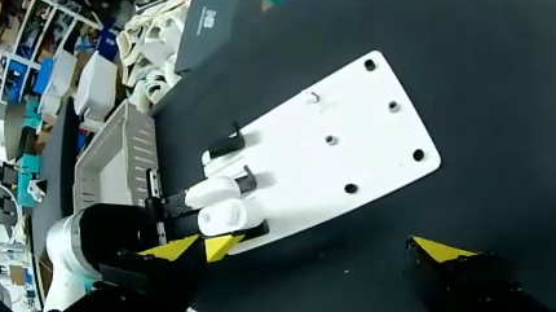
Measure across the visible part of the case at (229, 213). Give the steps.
True size ≈ 2.5 cm
Endpoints: (226, 199), (234, 232)
Size in pixels = sqrt((234 - 226)^2 + (232 - 199)^2) = 34 px
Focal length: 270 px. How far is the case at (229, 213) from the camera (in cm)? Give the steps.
Distance = focal length * true size / size in pixels = 270 * 2.5 / 34 = 19.9 cm
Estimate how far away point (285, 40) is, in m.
0.39
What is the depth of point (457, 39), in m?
0.28
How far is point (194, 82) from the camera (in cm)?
46.9
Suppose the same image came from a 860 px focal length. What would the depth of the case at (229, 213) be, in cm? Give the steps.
Distance = focal length * true size / size in pixels = 860 * 2.5 / 34 = 63.2 cm
